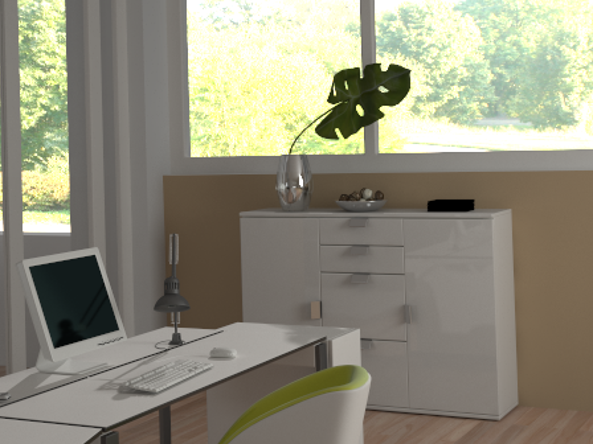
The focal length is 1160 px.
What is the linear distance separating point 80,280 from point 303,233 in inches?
93.0

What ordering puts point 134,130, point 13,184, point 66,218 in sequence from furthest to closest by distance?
point 134,130
point 66,218
point 13,184

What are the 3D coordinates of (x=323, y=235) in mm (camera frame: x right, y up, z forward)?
(153, -74, 6631)

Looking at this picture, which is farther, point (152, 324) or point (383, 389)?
point (152, 324)

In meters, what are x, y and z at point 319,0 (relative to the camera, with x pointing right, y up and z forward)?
(0.14, 1.36, 7.05)

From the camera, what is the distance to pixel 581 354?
21.1 feet

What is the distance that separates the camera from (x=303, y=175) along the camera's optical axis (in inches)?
266

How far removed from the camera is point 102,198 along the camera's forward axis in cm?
704

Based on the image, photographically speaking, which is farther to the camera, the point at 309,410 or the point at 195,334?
the point at 195,334

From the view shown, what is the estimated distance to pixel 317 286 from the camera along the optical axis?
668 cm

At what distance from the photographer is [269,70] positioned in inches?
285

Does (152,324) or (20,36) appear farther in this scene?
(152,324)

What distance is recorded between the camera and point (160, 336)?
5107 mm

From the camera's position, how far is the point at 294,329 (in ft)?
17.3

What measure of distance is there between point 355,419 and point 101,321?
4.43 feet

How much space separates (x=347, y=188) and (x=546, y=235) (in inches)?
47.5

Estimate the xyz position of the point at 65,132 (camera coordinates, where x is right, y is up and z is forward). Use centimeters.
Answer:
(-134, 52, 673)

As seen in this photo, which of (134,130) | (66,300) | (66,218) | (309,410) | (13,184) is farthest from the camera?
(134,130)

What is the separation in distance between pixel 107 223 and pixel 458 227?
7.33 ft

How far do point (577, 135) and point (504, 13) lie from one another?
31.6 inches

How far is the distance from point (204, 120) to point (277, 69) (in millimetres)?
617

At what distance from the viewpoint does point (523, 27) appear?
6.51 m

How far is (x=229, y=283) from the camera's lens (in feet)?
24.1
